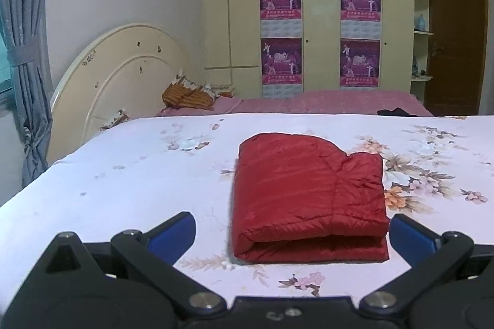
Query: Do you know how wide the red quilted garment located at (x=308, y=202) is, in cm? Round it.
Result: 23 centimeters
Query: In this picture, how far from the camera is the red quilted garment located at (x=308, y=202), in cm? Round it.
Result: 41 centimeters
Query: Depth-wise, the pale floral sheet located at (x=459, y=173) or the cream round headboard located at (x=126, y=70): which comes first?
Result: The pale floral sheet
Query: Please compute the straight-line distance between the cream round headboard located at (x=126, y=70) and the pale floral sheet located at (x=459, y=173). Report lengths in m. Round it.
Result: 1.64 meters
